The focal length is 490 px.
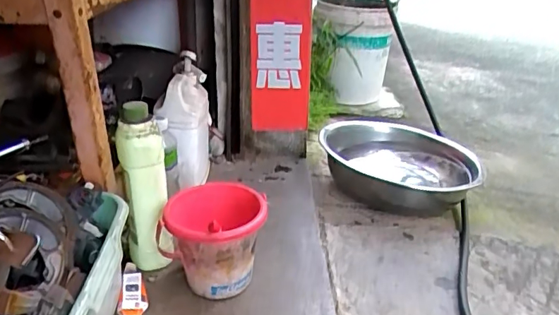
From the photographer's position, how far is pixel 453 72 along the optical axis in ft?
8.83

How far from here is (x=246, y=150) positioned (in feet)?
3.79

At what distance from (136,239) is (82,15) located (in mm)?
348

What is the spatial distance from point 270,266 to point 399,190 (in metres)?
0.31

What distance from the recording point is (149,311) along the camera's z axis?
0.72m

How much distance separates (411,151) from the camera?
118.4 centimetres

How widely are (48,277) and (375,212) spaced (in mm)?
666

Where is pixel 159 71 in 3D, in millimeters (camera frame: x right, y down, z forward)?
(-262, -187, 1057)

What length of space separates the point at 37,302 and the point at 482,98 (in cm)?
222.0

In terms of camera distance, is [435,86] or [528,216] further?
[435,86]

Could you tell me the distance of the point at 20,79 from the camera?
108.4cm

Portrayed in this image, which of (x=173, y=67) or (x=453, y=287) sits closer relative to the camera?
(x=453, y=287)

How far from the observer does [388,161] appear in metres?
1.17

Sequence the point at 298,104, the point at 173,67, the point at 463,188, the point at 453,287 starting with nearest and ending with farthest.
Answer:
the point at 453,287 → the point at 463,188 → the point at 173,67 → the point at 298,104

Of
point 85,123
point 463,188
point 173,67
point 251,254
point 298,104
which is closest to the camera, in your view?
point 85,123

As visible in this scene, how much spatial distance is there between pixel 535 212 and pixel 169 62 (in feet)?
3.15

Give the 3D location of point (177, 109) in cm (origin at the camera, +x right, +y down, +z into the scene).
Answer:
(-18.9, -9.0, 89.9)

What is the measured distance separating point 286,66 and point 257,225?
0.53 meters

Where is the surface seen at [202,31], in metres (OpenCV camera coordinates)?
(-0.197, -0.324, 1.249)

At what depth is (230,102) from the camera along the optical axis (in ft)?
3.77

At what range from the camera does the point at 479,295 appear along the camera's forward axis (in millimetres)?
784

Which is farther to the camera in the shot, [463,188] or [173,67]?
[173,67]

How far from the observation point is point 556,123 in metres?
2.07
